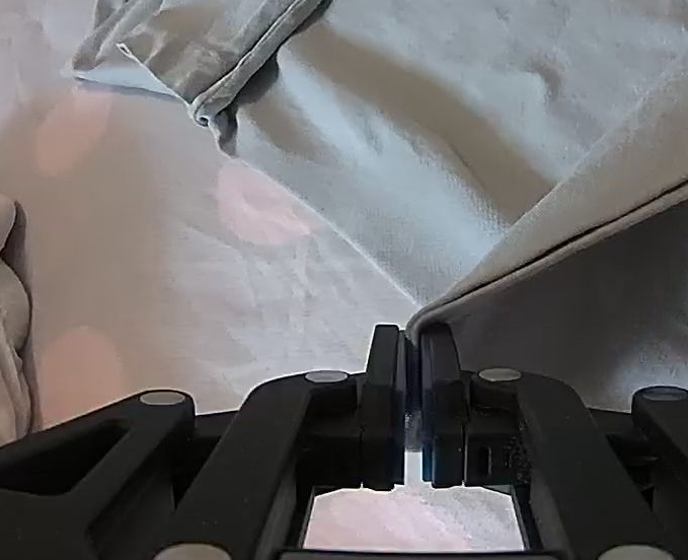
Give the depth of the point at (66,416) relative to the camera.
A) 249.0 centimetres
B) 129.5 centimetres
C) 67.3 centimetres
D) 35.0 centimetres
D
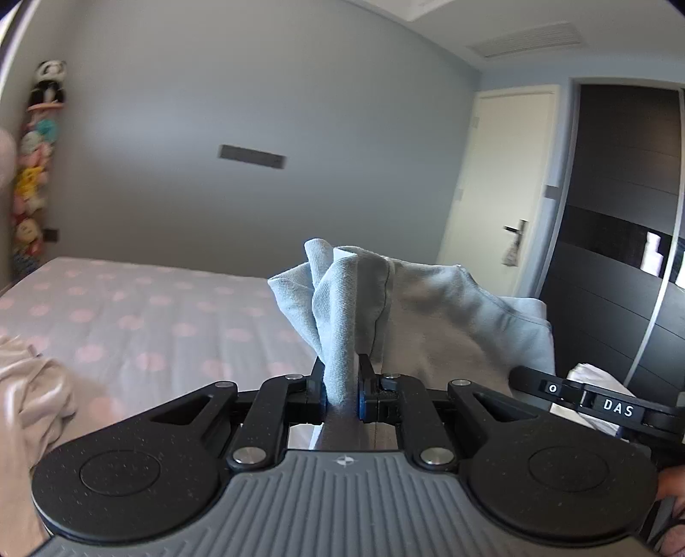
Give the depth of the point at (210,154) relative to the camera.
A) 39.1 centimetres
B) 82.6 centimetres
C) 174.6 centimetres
C
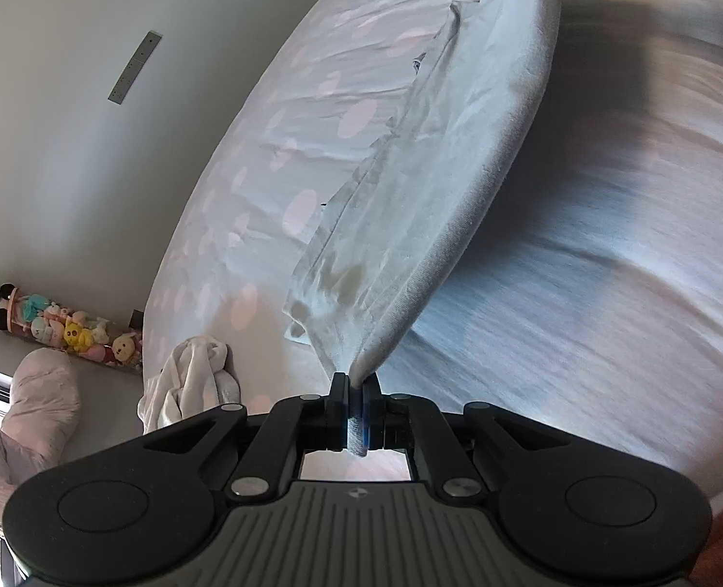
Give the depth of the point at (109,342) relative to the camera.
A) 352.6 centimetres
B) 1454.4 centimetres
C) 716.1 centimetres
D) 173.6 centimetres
D
